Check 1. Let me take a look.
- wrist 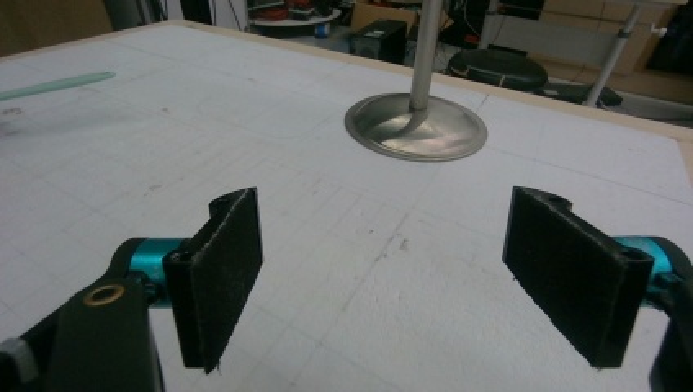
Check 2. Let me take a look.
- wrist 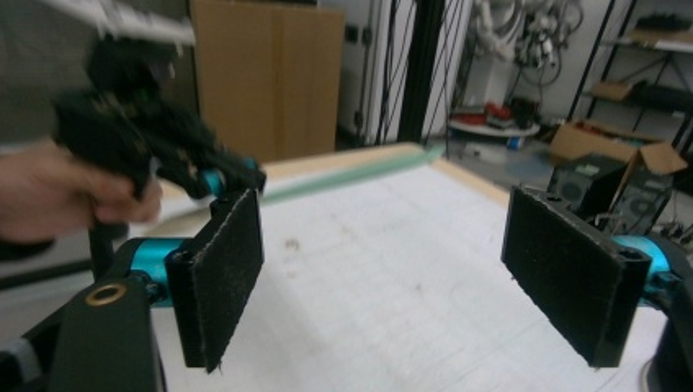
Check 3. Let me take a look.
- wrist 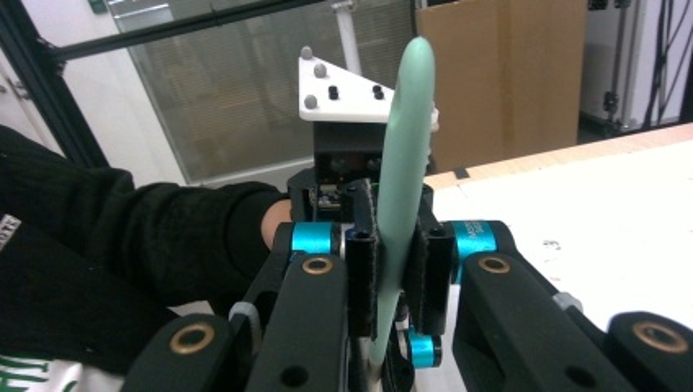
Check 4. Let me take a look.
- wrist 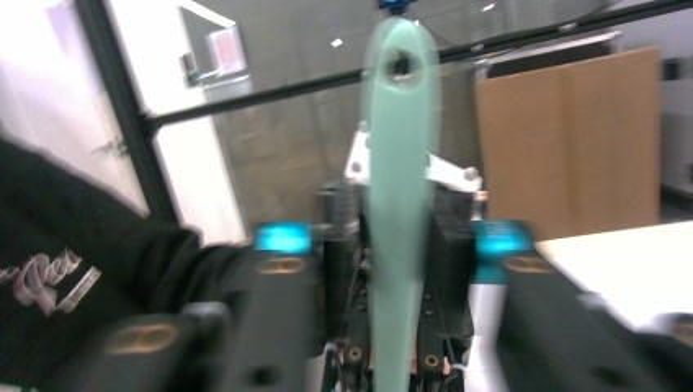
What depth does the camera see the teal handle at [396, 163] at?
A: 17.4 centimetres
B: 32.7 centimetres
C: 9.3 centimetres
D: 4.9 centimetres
C
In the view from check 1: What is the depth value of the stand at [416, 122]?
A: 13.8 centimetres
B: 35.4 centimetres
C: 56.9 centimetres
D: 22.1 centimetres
B
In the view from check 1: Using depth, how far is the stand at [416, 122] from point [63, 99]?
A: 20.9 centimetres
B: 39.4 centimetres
B
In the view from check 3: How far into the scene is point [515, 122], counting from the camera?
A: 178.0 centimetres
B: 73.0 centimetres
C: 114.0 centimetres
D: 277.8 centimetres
A
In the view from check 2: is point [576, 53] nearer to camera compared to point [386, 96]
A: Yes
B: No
B
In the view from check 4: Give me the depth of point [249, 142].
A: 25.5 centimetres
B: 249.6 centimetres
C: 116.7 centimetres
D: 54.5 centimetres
B
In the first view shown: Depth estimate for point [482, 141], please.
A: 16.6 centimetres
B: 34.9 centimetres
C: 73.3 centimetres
B
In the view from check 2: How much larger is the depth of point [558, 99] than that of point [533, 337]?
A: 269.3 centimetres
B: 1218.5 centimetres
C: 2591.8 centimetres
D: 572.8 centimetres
A
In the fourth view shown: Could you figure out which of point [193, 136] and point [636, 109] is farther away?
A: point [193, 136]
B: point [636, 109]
A
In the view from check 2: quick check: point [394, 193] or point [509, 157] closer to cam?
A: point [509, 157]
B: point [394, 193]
B
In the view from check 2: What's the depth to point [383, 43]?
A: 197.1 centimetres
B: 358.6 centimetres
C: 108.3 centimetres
A
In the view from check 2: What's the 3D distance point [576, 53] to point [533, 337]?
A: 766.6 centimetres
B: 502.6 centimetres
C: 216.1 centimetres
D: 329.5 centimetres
D
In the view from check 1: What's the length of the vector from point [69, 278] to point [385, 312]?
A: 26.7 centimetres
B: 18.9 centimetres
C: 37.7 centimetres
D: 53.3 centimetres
B
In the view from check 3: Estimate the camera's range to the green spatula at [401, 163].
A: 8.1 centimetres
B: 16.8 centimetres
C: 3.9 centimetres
A
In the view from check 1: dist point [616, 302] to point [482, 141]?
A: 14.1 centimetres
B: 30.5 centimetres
B
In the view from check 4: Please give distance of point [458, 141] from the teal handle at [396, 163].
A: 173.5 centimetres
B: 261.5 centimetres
B
